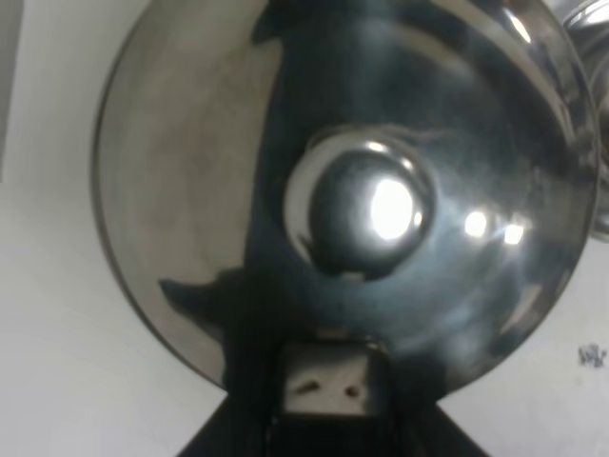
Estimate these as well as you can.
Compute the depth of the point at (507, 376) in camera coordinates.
242 mm
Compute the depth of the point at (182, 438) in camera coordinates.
284 mm
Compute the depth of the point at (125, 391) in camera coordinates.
290 mm
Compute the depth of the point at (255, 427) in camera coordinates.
92 mm
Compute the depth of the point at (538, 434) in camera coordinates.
241 mm
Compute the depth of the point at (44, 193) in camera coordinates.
289 mm
